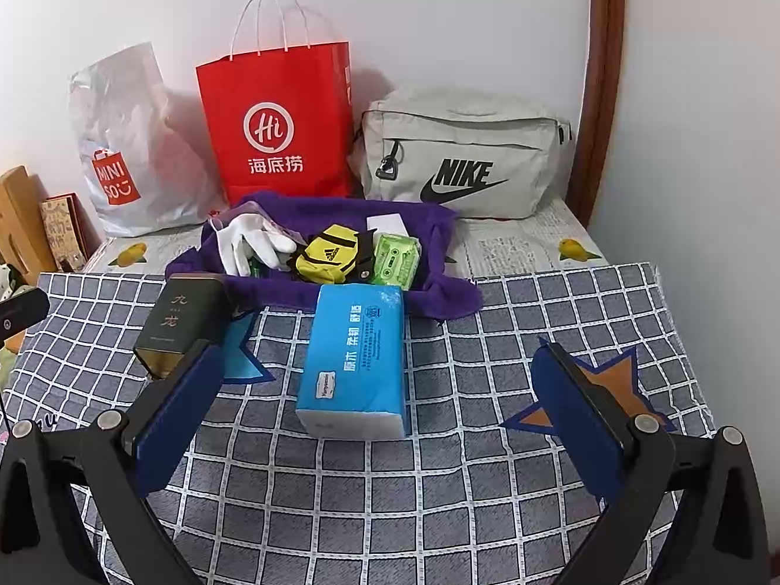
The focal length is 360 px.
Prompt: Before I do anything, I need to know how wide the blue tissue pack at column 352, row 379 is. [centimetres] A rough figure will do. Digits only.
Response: 9

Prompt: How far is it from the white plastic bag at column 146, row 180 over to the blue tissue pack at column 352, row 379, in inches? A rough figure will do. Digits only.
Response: 18

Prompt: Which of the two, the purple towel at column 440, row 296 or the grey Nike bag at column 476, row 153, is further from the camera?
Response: grey Nike bag

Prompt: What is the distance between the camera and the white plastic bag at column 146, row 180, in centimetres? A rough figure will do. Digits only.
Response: 49

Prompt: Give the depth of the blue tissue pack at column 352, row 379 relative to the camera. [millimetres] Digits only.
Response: 288

